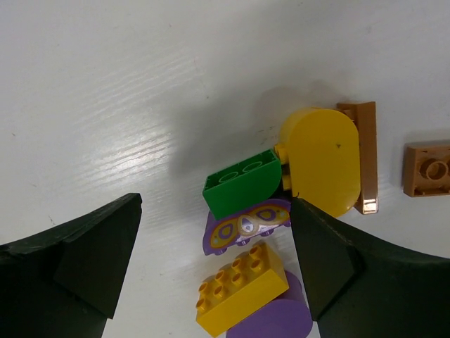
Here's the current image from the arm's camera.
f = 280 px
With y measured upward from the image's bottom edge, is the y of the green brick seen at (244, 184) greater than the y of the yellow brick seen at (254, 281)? Yes.
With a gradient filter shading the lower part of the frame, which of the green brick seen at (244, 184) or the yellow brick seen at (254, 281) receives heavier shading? The yellow brick.
